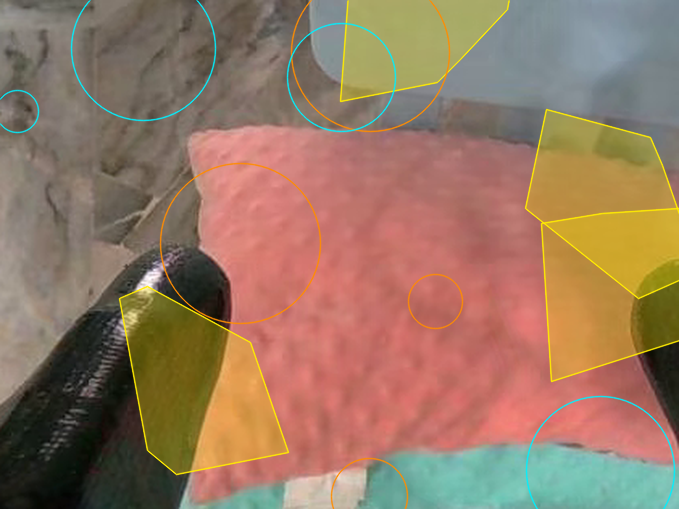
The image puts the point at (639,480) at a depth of 17.5 inches.
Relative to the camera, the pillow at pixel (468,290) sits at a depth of 15.1 inches.
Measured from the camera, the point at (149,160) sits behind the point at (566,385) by 26.4 inches.
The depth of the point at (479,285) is 15.1 inches.
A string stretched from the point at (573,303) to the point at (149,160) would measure 32.0 inches.
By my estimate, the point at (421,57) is 18.3 inches from the camera.
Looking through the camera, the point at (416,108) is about 19.7 inches away.
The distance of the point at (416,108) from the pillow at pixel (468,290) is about 7.0 inches.
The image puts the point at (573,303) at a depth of 15.1 inches.
